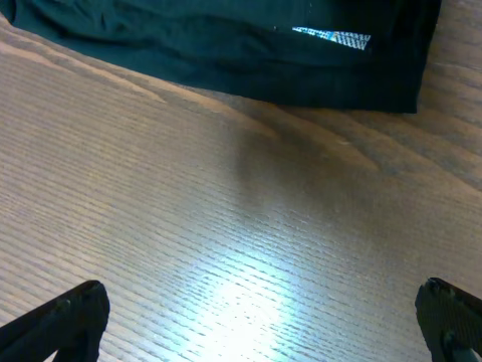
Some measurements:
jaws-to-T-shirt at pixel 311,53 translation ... right: 2.7 centimetres, up: 5.7 centimetres, forward: 11.8 centimetres
